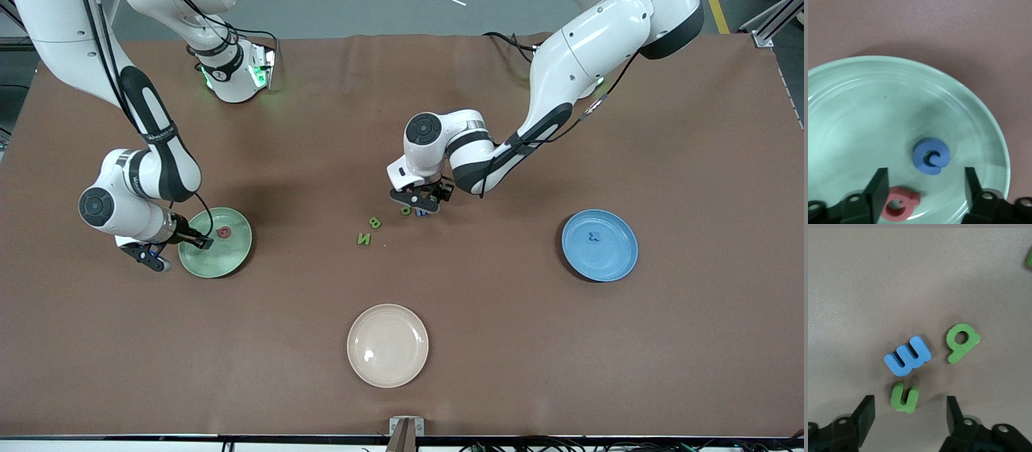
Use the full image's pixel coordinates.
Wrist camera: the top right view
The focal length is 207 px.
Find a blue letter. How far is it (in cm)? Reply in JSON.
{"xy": [932, 156], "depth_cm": 17.3}
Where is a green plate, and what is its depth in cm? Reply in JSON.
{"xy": [832, 132], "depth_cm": 16.8}
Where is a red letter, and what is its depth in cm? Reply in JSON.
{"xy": [900, 205], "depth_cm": 18.5}
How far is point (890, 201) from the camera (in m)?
0.187
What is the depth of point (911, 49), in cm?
15.7
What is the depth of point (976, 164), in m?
0.178
